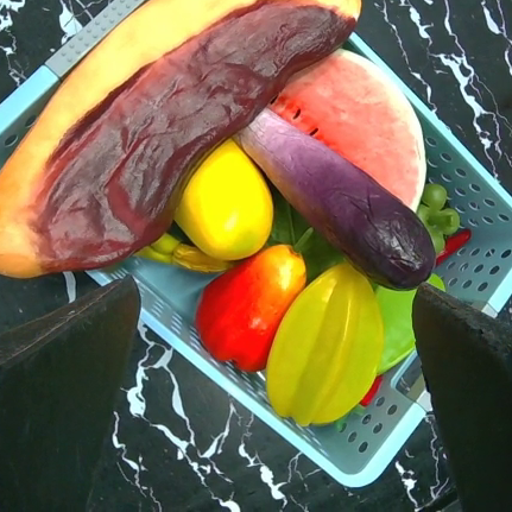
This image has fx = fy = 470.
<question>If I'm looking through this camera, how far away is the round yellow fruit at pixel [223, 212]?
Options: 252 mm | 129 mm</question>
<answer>252 mm</answer>
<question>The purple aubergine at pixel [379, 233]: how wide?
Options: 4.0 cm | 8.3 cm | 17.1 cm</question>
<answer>4.0 cm</answer>
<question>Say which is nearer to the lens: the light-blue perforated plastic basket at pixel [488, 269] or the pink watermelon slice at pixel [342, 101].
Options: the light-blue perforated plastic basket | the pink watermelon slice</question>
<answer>the pink watermelon slice</answer>
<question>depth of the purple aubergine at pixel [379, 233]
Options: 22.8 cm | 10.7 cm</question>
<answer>22.8 cm</answer>
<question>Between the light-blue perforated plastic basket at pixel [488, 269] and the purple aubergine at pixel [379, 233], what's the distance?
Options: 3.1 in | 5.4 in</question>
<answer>5.4 in</answer>
